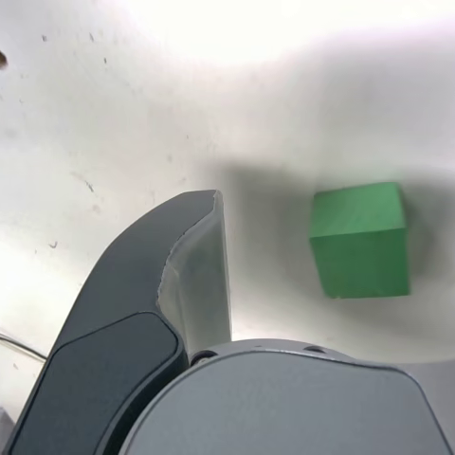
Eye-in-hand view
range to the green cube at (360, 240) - 161mm
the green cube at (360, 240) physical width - 40mm
